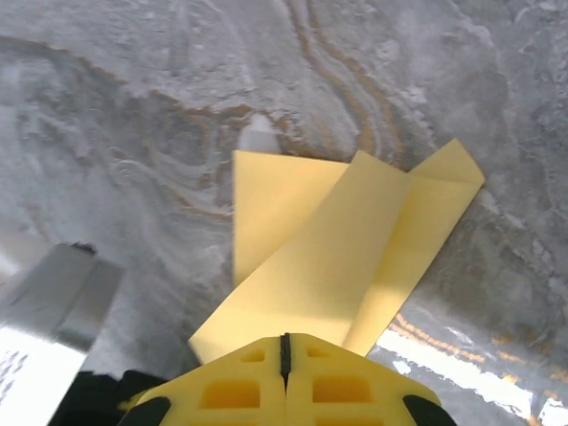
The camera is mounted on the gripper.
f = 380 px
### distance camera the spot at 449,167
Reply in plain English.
The spot at 449,167 has a depth from the camera of 100 mm.

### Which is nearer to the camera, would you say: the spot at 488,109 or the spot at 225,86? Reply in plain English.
The spot at 488,109 and the spot at 225,86 differ in depth, and the closer of them is the spot at 488,109.

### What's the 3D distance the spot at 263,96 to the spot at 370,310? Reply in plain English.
The distance from the spot at 263,96 to the spot at 370,310 is 82 mm.

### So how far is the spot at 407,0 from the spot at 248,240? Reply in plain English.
The segment joining the spot at 407,0 and the spot at 248,240 has a length of 95 mm.

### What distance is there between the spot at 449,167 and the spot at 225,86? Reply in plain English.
The distance from the spot at 449,167 to the spot at 225,86 is 87 mm.

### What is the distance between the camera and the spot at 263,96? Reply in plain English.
Measured from the camera, the spot at 263,96 is 133 mm away.

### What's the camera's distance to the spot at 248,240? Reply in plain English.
In camera coordinates, the spot at 248,240 has a depth of 147 mm.

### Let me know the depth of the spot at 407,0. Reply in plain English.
Relative to the camera, the spot at 407,0 sits at a depth of 101 mm.

